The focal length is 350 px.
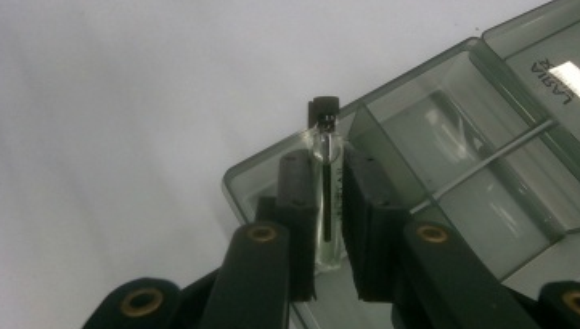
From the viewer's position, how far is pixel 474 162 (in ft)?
0.577

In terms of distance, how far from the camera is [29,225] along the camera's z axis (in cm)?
16.9

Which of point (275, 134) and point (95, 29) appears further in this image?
point (95, 29)

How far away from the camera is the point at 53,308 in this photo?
0.518 feet

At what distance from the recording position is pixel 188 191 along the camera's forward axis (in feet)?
0.570

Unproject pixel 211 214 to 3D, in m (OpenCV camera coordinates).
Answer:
(-0.038, 0.024, 0.170)

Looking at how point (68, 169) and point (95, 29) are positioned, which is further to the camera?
point (95, 29)

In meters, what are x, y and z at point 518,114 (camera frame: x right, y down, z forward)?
(0.107, -0.023, 0.161)

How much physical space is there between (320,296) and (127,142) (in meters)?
0.123

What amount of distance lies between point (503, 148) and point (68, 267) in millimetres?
215

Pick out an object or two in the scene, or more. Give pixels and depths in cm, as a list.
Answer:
- vial (328, 177): 8.7 cm

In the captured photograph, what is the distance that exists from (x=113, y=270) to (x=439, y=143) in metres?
0.170

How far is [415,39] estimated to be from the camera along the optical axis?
202mm

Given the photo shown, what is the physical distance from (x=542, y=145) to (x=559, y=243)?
0.045 m

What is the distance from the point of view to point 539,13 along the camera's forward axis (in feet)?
0.682

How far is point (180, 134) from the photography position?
0.183 meters

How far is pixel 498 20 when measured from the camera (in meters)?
0.207
